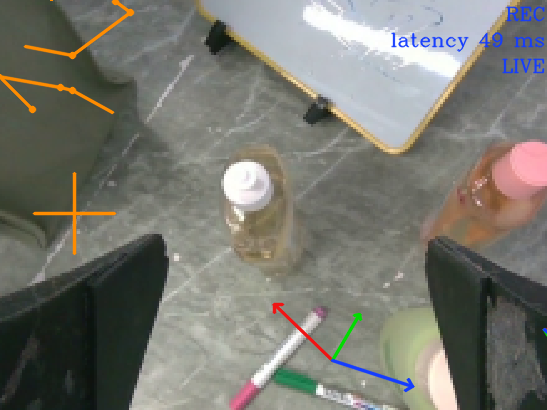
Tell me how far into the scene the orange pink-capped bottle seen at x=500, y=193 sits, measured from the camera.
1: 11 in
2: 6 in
1
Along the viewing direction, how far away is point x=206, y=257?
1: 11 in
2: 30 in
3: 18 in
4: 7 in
3
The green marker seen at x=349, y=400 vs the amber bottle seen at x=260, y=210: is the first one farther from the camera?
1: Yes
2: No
1
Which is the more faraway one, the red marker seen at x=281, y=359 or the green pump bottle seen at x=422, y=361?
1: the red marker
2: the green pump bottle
1
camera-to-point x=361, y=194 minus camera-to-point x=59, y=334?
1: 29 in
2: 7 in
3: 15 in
3
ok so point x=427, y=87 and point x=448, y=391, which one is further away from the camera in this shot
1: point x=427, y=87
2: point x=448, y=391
1
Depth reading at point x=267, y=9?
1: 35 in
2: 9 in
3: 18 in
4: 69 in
3
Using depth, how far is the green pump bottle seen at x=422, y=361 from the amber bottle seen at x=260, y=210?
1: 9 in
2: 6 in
2
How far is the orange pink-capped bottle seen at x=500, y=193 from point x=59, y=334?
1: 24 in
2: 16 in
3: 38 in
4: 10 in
4
